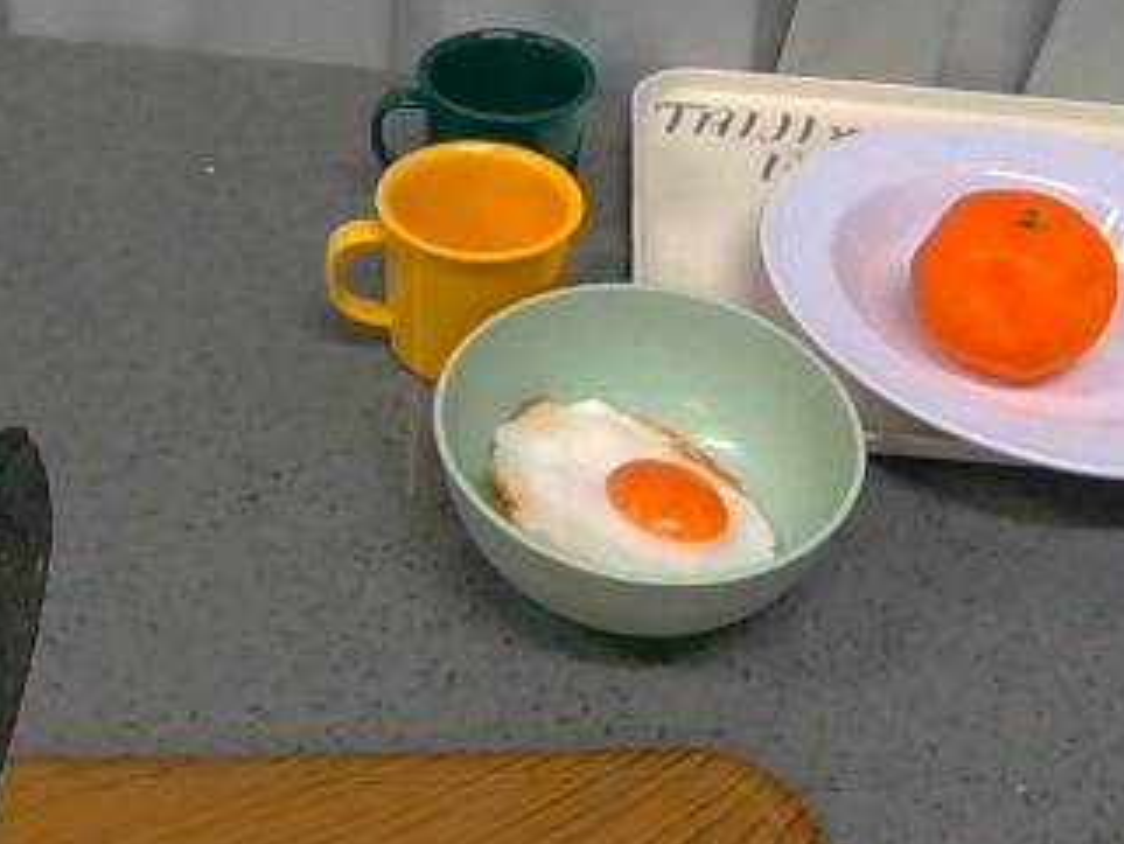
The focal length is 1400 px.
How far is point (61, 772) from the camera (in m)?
0.38
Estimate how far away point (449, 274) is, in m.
0.50
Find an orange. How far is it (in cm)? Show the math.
Position in the image: (1010, 274)
Edge pixels: (944, 214), (1083, 353)
Size in pixels = sqrt((1083 - 944)^2 + (353 - 214)^2) = 197 px
True size ≈ 7.3 cm
Depth = focal length * true size / size in pixels = 1400 * 7.3 / 197 = 51.9 cm
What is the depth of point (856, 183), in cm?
61.8
